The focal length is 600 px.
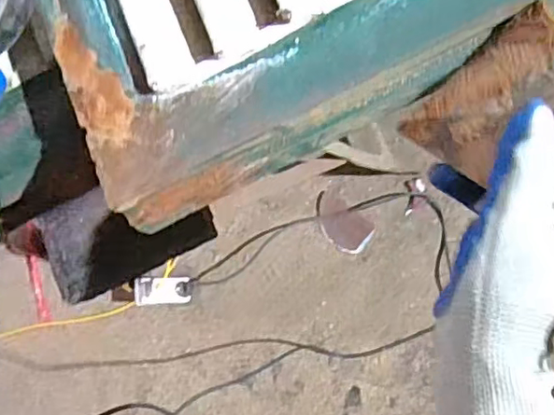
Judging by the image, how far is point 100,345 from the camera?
1297 mm

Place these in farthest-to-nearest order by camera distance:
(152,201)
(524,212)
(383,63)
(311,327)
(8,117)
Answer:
(311,327) → (8,117) → (152,201) → (383,63) → (524,212)

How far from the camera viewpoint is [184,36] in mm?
354

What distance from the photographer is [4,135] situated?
423 millimetres

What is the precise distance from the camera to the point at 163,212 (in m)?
0.353

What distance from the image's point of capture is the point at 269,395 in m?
1.188

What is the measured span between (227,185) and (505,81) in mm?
161

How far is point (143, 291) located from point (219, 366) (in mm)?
217

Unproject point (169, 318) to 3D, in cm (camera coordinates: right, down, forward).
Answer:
(-21.8, 22.8, 125.7)

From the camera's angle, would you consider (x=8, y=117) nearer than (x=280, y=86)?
No

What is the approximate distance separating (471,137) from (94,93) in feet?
0.702

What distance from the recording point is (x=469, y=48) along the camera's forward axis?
31.5cm

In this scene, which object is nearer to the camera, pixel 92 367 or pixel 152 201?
pixel 152 201

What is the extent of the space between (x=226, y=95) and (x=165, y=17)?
6.6cm

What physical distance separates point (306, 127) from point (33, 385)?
1203 millimetres

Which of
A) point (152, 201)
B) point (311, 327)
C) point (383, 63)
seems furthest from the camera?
point (311, 327)

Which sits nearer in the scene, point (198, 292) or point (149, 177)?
point (149, 177)

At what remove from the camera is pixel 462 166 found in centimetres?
29.0

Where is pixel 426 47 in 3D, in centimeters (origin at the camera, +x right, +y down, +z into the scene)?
(7.8, -8.4, 31.1)

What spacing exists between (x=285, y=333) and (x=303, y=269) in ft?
0.437

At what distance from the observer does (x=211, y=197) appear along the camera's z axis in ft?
1.155

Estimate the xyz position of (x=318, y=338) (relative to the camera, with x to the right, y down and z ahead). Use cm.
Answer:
(8.2, 25.9, 118.2)

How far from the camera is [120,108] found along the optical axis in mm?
353
